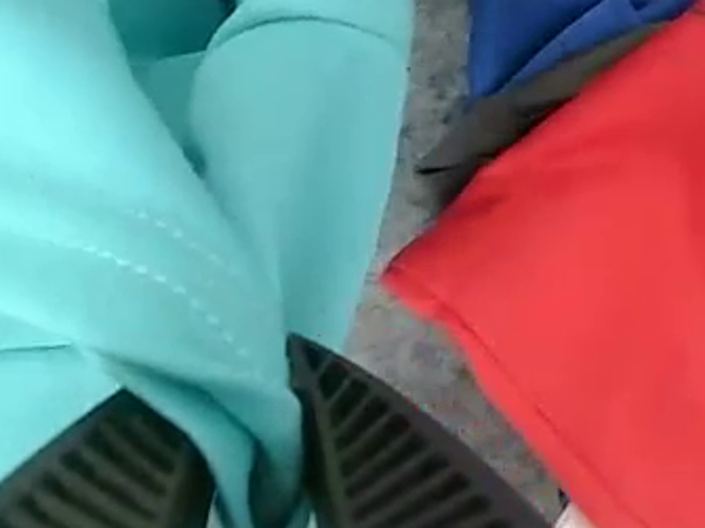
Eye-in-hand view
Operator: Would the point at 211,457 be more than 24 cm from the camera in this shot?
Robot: no
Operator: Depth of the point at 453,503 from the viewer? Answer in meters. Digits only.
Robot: 0.101
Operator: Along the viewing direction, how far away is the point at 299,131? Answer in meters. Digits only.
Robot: 0.145
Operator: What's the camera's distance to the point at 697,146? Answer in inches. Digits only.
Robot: 7.9
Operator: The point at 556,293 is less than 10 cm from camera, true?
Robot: no
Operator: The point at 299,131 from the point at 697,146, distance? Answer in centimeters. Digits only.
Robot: 9.8
